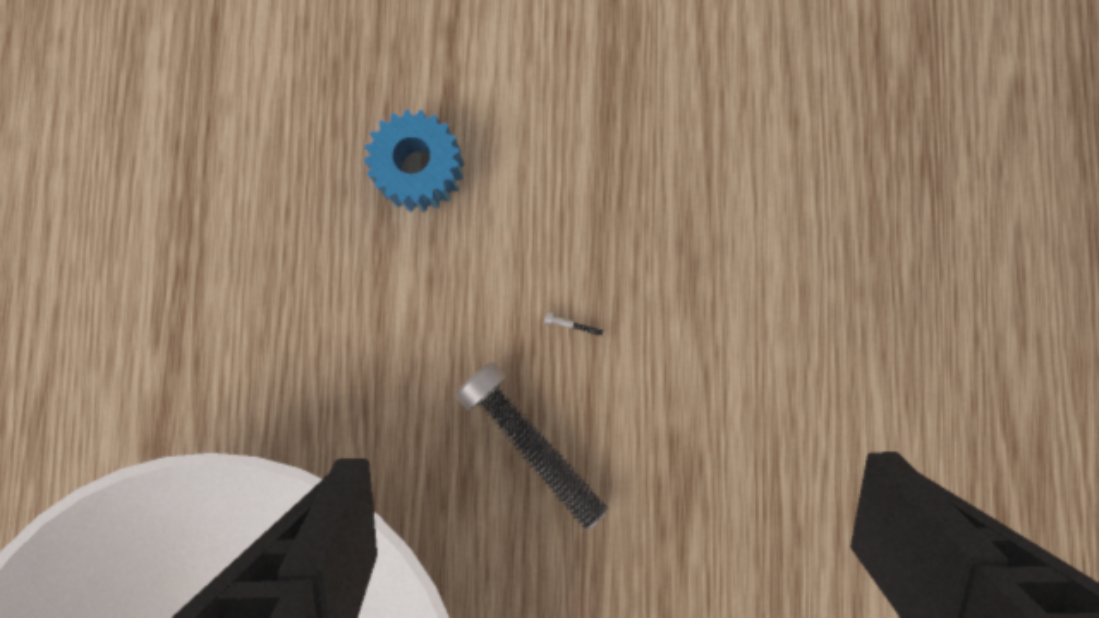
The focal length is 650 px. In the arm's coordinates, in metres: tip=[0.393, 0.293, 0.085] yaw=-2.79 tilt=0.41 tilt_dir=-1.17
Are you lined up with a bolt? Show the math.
Bolt: pixel (533, 445)
Spot straight below the gripper: (577, 429)
Error right in the image: about -0.016 m
Error up in the image: about -0.004 m
Image right, in the arm's axes = (cos(yaw), sin(yaw)) = (cos(-2.79), sin(-2.79)) = (-0.939, -0.344)
Image up, in the arm's axes = (-sin(yaw), cos(yaw)) = (0.344, -0.939)
Move = error right * image right + error up * image up = -0.016 * (-0.939, -0.344) + (-0.004) * (0.344, -0.939) = (0.014, 0.009) m
New position = tip + move = (0.393, 0.293) + (0.014, 0.009) = (0.407, 0.302) m
Distance to move = sqrt(0.014^2 + 0.009^2) = 0.017 m
Lined up (within 0.02 m)? 0.017 < 0.02, so yes
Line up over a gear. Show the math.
Gear: pixel (407, 143)
Spot straight below the gripper: (577, 429)
Error right in the image: about -0.062 m
Error up in the image: about 0.107 m
Image right, in the arm's axes = (cos(yaw), sin(yaw)) = (cos(-2.79), sin(-2.79)) = (-0.939, -0.344)
Image up, in the arm's axes = (-sin(yaw), cos(yaw)) = (0.344, -0.939)
Move = error right * image right + error up * image up = -0.062 * (-0.939, -0.344) + 0.107 * (0.344, -0.939) = (0.095, -0.079) m
New position = tip + move = (0.393, 0.293) + (0.095, -0.079) = (0.488, 0.214) m
Distance to move = sqrt(0.095^2 + (-0.079)^2) = 0.124 m
Lined up before the move (within 0.02 m)? 0.124 >= 0.02, so no
